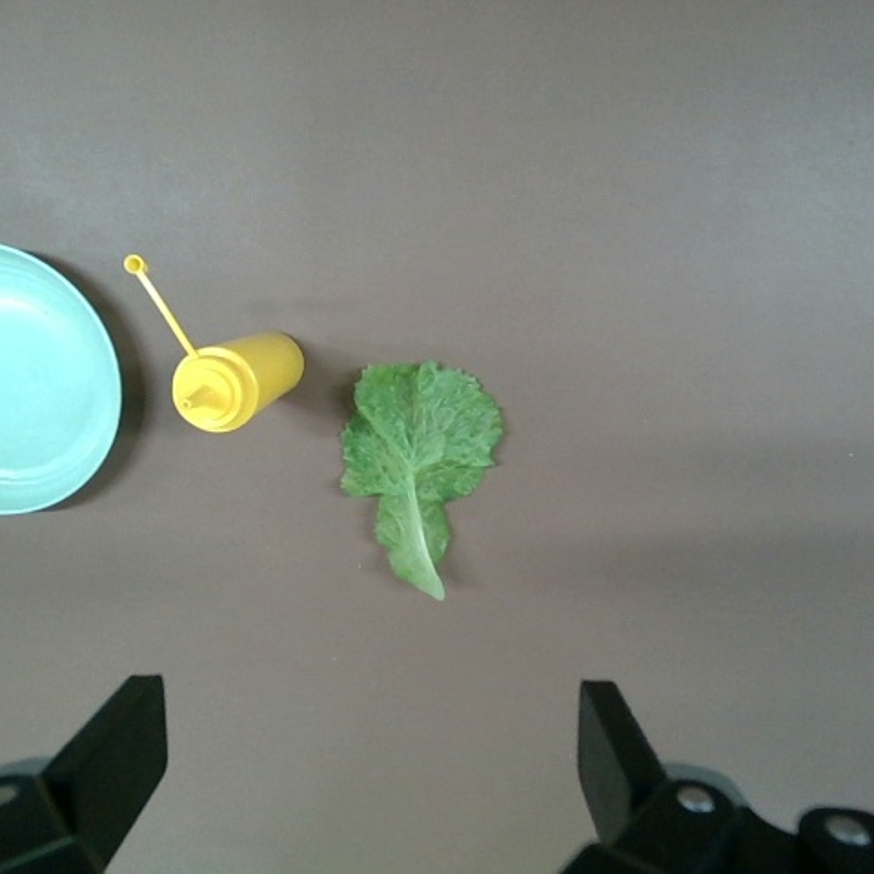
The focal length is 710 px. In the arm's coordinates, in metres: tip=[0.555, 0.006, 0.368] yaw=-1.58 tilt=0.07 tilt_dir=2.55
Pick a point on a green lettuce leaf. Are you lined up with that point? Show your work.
Green lettuce leaf: at (423, 436)
Spot straight below the gripper: (423, 438)
Offset right in the picture ≈ 0.000 m
Offset up in the picture ≈ 0.002 m
Picture right, in the arm's axes = (cos(yaw), sin(yaw)) = (cos(-1.58), sin(-1.58)) = (-0.009, -1.000)
Picture up, in the arm's axes = (-sin(yaw), cos(yaw)) = (1.000, -0.009)
Move = offset right · picture right + offset up · picture up = 0.000 · (-0.009, -1.000) + 0.002 · (1.000, -0.009) = (0.002, 0.000) m
Goal = tip + move = (0.555, 0.006) + (0.002, 0.000) = (0.557, 0.006) m
Length of the move = √(0.002² + 0.000²) = 0.002 m
Lined up (within 0.02 m)? 0.002 < 0.02, so yes
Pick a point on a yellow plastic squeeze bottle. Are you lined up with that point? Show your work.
Yellow plastic squeeze bottle: at (228, 381)
Spot straight below the gripper: (423, 438)
Offset right in the picture ≈ -0.099 m
Offset up in the picture ≈ 0.055 m
Picture right, in the arm's axes = (cos(yaw), sin(yaw)) = (cos(-1.58), sin(-1.58)) = (-0.009, -1.000)
Picture up, in the arm's axes = (-sin(yaw), cos(yaw)) = (1.000, -0.009)
Move = offset right · picture right + offset up · picture up = -0.099 · (-0.009, -1.000) + 0.055 · (1.000, -0.009) = (0.056, 0.099) m
Goal = tip + move = (0.555, 0.006) + (0.056, 0.099) = (0.611, 0.105) m
Length of the move = √(0.056² + 0.099²) = 0.114 m
Lined up (within 0.02 m)? 0.114 ≥ 0.02, so no
